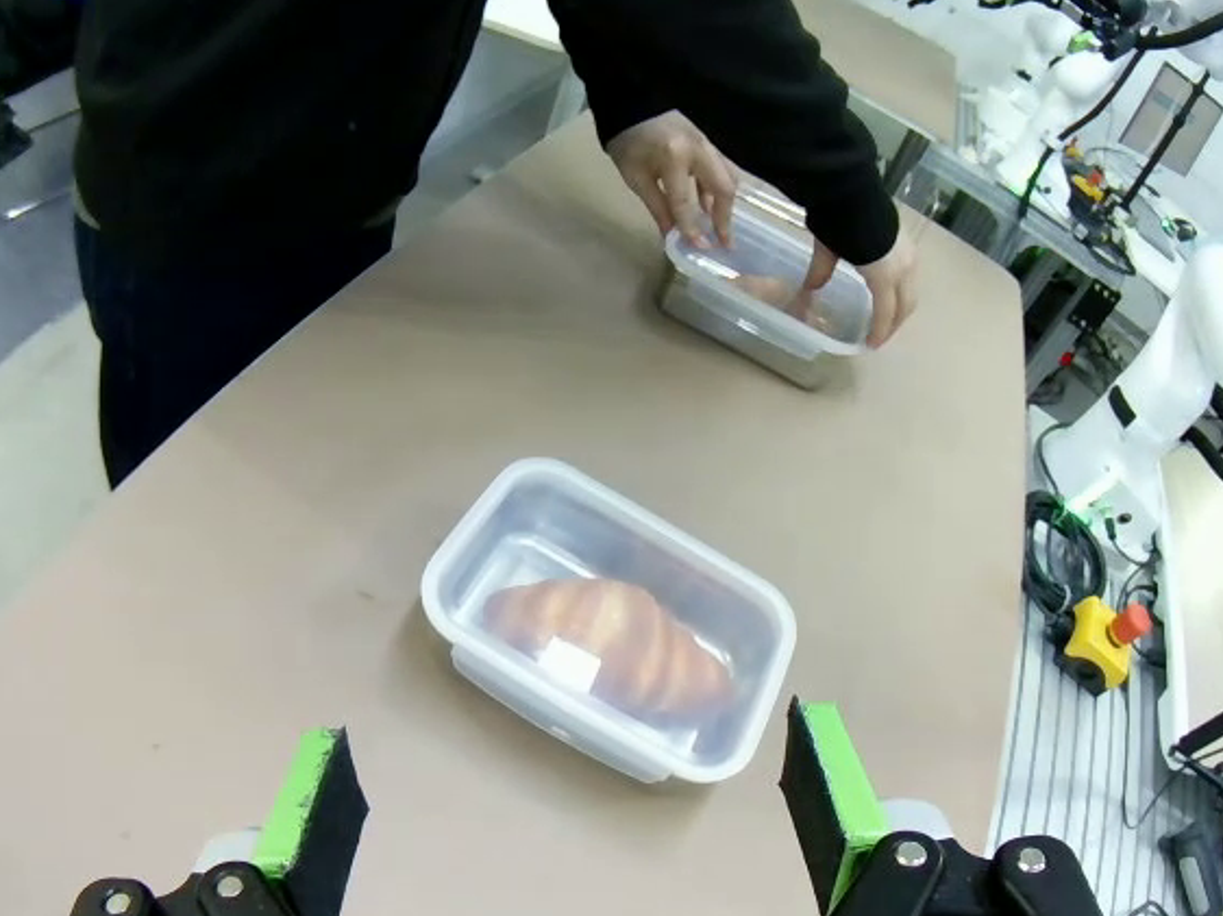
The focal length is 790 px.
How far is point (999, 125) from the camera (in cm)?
184.0
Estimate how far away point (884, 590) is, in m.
0.55
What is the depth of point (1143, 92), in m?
1.74
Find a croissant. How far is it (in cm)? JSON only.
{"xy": [656, 675], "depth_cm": 42.2}
